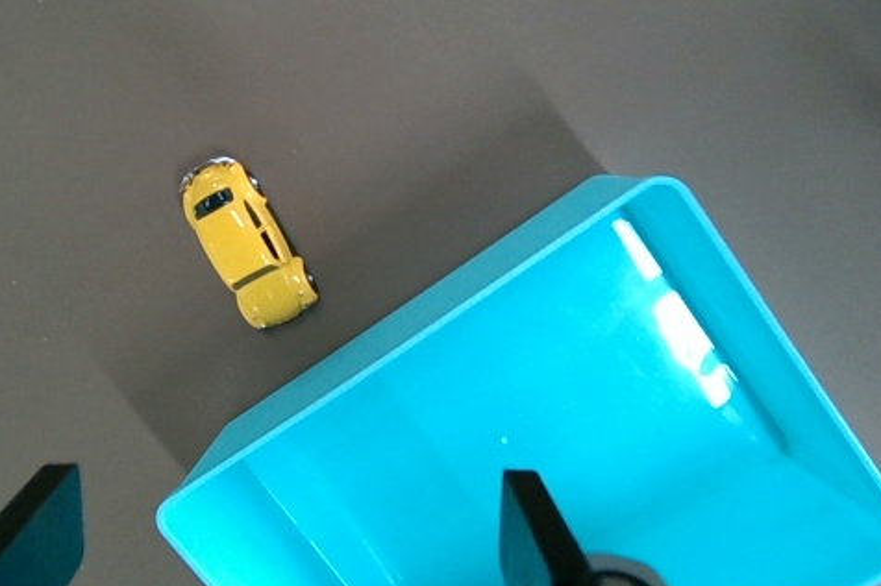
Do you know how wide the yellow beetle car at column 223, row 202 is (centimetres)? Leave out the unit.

4.4

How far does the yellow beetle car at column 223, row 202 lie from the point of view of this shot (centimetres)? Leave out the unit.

41.8

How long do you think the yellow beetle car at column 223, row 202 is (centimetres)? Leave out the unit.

10.8

